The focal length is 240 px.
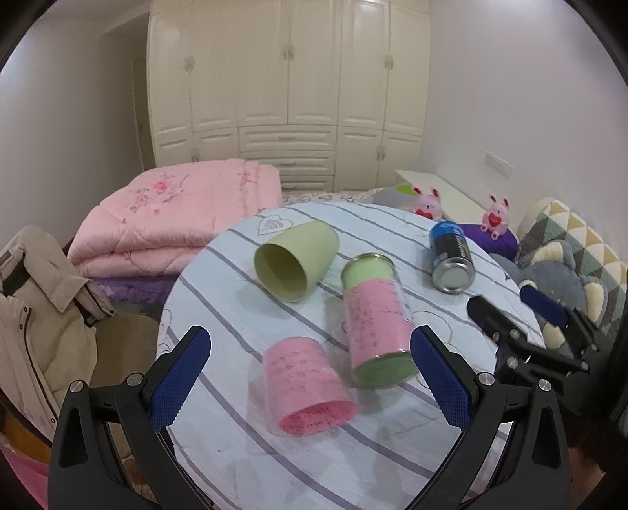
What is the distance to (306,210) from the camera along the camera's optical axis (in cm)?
48.2

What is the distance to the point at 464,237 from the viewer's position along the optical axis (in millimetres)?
322

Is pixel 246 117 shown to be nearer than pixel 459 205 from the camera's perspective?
No

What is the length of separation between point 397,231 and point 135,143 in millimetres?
3696

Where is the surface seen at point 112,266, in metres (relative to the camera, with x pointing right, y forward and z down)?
(-0.772, 0.721, 0.029)

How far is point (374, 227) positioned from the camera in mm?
441

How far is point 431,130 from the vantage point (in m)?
1.654

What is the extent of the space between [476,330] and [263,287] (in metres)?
0.286

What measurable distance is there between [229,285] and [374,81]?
199.9cm

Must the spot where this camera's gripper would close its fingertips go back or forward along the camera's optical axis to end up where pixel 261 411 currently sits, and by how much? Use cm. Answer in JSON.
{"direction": "forward", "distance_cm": 4.7}

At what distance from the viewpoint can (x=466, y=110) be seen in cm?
116.4

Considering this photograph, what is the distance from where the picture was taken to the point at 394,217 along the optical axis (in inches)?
18.65

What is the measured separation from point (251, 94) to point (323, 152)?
2.529 feet

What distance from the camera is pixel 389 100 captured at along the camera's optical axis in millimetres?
1610

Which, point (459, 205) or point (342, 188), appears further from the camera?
point (342, 188)

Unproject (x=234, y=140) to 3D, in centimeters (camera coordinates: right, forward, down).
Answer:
(-60.5, 173.1, -95.8)

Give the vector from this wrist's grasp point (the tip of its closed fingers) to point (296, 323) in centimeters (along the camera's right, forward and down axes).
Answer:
(-1.4, 13.3, 3.8)

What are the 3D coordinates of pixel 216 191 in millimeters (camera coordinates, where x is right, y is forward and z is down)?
(-420, 1013, -307)

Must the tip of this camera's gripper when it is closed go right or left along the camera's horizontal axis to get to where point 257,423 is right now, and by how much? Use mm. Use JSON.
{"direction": "left", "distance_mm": 43}

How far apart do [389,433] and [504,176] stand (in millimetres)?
1461

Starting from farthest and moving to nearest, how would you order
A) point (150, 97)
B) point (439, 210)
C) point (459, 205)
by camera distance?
point (150, 97), point (459, 205), point (439, 210)

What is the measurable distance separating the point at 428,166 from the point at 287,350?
211.7 centimetres

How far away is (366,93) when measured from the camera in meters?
1.576

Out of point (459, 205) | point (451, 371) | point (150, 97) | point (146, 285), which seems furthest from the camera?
point (150, 97)

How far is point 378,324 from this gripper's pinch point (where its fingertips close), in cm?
8.6

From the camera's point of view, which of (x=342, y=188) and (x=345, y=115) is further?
(x=342, y=188)

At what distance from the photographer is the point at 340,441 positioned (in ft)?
0.517
